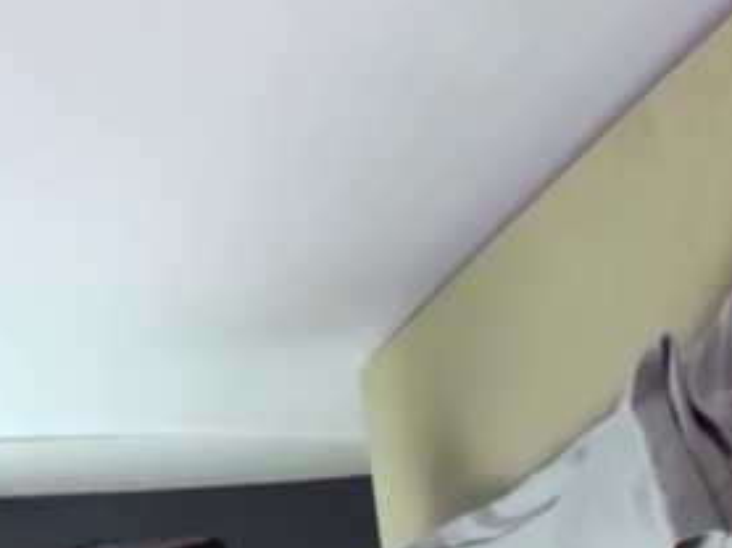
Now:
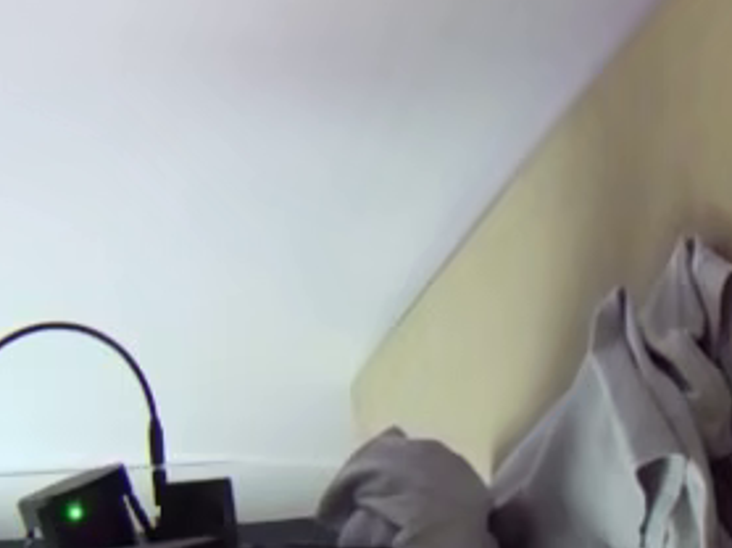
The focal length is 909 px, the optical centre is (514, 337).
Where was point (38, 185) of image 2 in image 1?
[39, 181]
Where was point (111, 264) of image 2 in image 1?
[117, 255]
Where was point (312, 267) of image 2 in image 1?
[327, 260]
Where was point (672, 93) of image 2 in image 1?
[730, 125]
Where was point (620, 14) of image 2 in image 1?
[673, 27]
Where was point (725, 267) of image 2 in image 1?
out of view
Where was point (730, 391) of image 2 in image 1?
out of view
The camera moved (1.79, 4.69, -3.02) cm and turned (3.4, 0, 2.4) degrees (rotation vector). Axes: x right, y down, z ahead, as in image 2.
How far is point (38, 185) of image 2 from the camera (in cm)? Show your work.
Match in image 1: (39, 181)
Lens distortion: too large to triangulate
Depth ≈ 54.8 cm
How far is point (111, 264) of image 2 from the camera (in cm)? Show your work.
Match in image 1: (117, 255)
Lens distortion: too large to triangulate
Depth ≈ 67.4 cm
